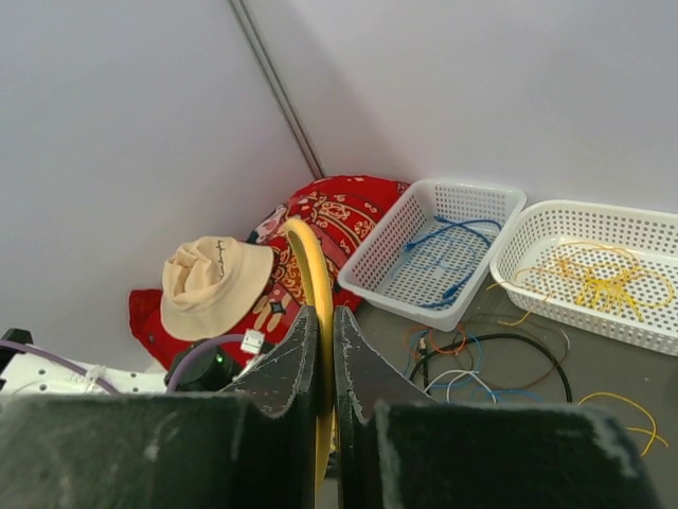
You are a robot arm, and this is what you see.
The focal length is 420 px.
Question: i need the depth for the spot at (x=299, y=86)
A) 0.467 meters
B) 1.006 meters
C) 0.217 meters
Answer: B)

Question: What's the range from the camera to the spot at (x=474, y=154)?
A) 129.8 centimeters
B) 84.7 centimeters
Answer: B)

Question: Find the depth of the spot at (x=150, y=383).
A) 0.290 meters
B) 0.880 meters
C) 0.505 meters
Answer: C)

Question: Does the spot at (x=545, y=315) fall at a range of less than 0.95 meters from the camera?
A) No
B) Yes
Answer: B)

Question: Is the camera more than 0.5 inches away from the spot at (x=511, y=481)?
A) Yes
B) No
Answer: A)

